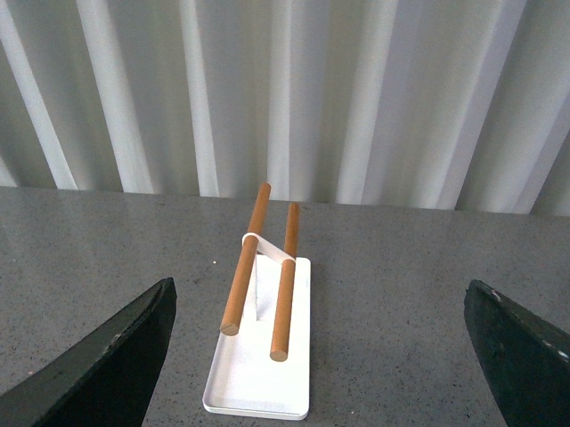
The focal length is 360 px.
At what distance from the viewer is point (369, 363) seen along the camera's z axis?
1.311 ft

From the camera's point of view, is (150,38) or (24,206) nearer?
(150,38)

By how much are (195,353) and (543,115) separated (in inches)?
25.76

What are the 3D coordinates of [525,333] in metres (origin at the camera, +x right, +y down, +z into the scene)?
(0.053, 0.025, 0.077)

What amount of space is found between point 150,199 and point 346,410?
538 millimetres

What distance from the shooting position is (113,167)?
72.2 centimetres

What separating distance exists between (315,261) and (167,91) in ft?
1.29

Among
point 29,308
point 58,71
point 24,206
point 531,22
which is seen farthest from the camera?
point 24,206

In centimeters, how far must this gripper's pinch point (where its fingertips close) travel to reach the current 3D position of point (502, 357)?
4.8

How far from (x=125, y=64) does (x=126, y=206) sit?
0.26m

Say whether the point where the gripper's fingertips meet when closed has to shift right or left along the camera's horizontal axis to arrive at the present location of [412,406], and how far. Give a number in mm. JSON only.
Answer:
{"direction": "right", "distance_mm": 121}

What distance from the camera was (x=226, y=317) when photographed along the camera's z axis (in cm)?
27.2

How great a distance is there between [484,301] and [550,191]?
773mm

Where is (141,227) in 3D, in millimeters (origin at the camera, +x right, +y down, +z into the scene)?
(-252, 15, 622)

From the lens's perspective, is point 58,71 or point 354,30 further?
point 58,71

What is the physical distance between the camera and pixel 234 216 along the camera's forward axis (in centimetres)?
66.9

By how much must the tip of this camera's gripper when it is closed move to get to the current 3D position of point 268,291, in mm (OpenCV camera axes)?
(-31, 78, 386)

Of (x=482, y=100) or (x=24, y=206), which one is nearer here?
(x=482, y=100)

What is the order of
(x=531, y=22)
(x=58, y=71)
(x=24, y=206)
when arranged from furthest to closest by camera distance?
1. (x=24, y=206)
2. (x=58, y=71)
3. (x=531, y=22)

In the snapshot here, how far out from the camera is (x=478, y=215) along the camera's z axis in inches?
27.78

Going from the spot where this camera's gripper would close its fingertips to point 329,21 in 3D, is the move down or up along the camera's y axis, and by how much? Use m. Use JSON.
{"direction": "up", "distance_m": 0.323}

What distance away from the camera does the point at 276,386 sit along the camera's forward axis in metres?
0.37

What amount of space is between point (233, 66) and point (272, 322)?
0.42 m

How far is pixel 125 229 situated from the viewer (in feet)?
2.01

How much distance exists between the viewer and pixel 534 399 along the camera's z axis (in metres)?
0.08

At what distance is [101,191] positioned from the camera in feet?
2.40

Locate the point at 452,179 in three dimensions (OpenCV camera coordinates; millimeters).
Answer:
(318, -75, 669)
